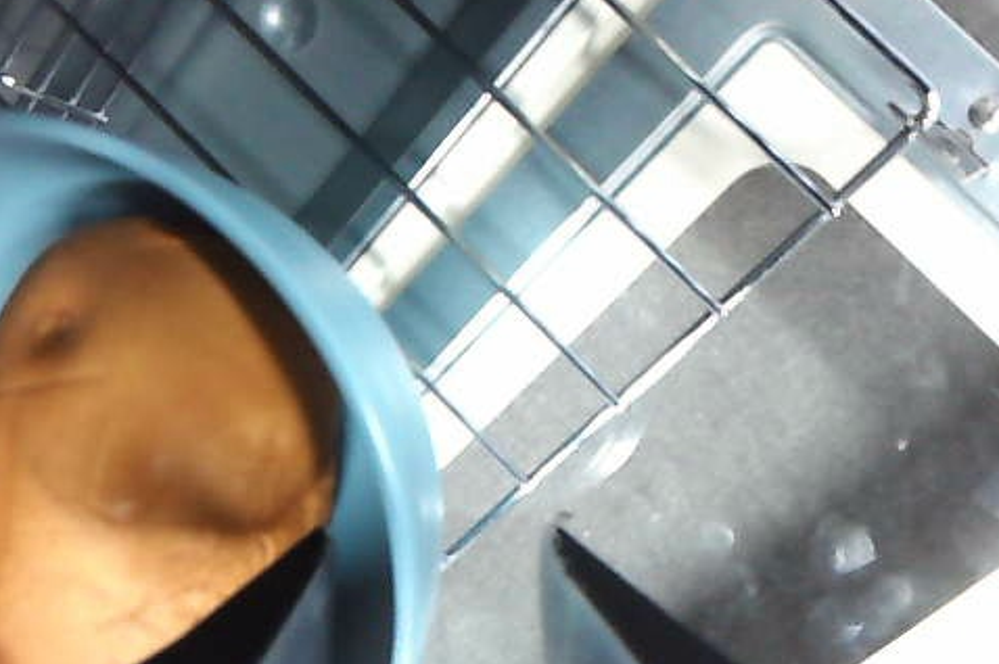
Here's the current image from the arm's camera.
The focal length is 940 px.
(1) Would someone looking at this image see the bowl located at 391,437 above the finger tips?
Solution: Yes.
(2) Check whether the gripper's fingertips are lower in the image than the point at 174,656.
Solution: No.
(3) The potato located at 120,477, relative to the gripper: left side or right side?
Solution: Left.
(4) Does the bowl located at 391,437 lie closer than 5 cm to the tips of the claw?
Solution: Yes.
